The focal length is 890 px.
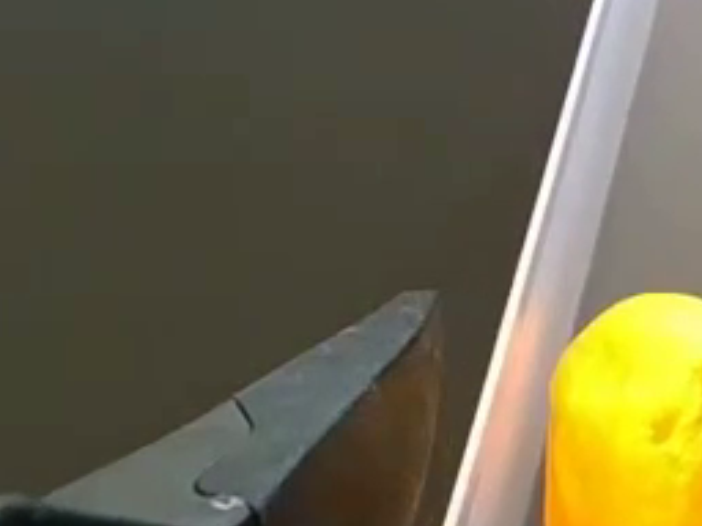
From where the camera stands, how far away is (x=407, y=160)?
0.262 metres

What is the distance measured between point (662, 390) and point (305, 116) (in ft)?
0.478

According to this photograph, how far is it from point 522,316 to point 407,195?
0.298 feet

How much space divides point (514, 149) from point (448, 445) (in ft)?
0.279

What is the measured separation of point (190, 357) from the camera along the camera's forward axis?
10.17 inches

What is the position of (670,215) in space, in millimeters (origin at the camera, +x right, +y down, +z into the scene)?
(88, -13, 235)

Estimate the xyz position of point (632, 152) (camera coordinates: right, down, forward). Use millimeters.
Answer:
(80, -31, 244)

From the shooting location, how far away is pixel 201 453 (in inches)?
2.82

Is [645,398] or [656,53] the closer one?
[645,398]

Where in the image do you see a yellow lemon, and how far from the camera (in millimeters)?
[673,478], 164 millimeters

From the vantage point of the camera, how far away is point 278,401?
8.0 centimetres

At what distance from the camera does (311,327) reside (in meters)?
0.252

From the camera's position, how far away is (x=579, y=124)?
7.48 inches

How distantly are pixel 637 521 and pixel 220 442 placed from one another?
11.7cm

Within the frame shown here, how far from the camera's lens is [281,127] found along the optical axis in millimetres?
276

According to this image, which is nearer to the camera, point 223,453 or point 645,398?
point 223,453

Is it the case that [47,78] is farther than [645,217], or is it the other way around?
[47,78]

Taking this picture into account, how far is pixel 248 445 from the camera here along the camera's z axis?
7.2cm
